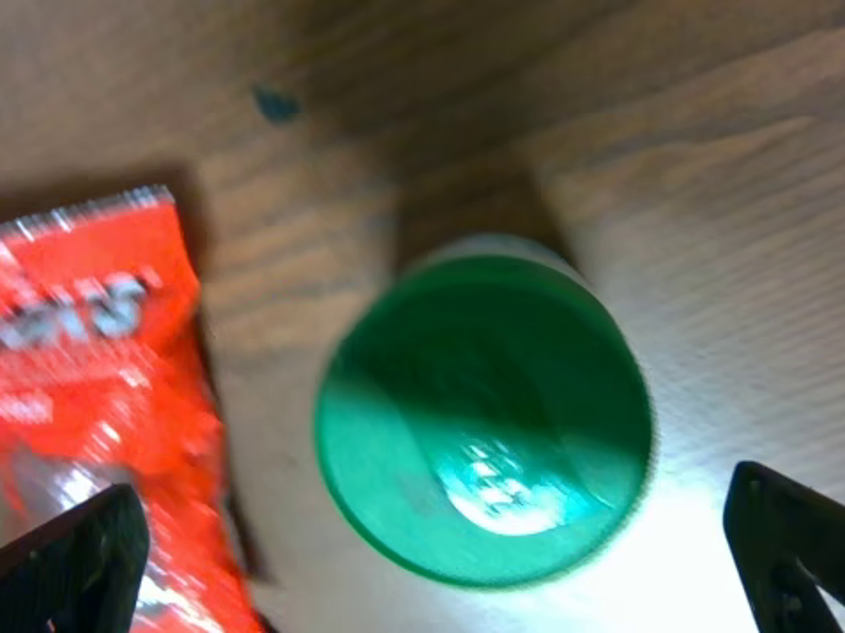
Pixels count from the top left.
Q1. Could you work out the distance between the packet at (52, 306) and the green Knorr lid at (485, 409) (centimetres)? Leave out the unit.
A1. 15.4

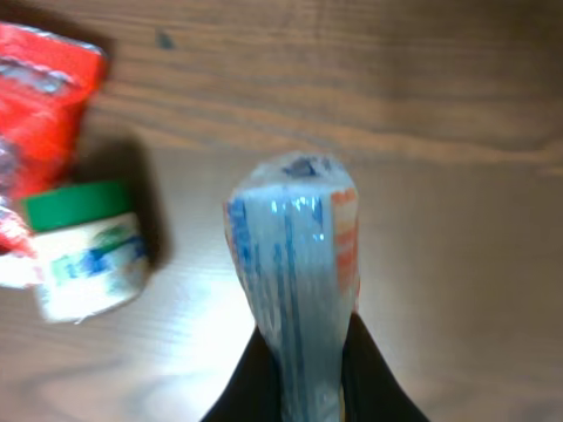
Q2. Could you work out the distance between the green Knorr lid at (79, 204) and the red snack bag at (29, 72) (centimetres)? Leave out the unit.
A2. 10.2

